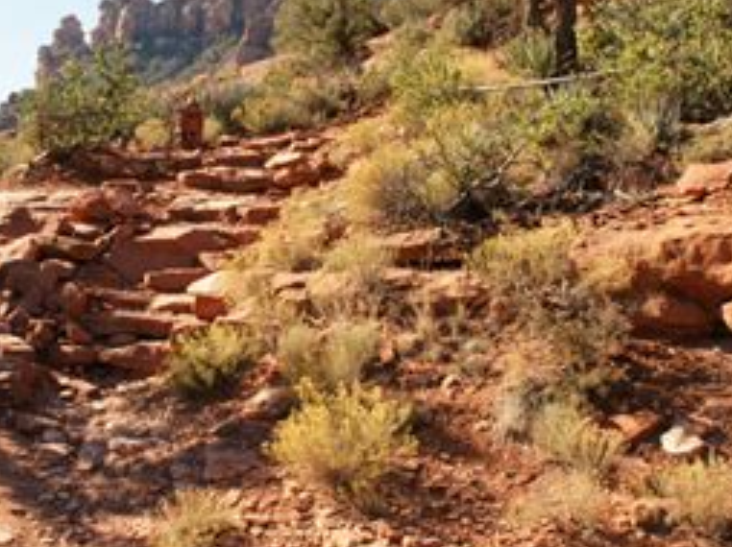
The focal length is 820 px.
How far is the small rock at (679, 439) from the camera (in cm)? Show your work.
Opposite edges: (659, 440), (705, 441)
Real size ≈ 25.9 cm
Size in pixels = sqrt((705 - 659)^2 + (441 - 440)^2) = 46 px
Depth = focal length * real size / size in pixels = 820 * 25.9 / 46 = 461.7 cm
